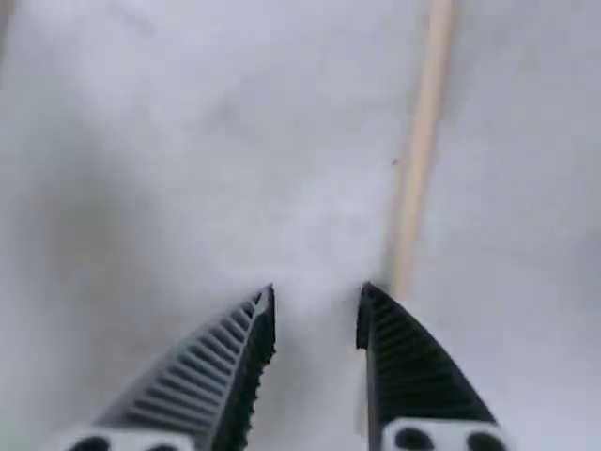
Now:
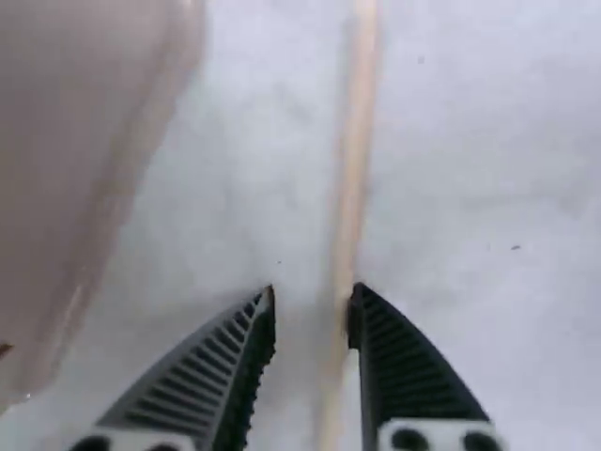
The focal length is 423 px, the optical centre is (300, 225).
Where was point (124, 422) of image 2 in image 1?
on the gripper
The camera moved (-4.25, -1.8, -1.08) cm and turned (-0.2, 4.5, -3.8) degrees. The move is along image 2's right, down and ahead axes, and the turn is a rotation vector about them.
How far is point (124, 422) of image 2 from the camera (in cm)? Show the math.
Same point in image 1: it moves with the camera, so can't triangulate
Estimated depth ≈ 8.0 cm
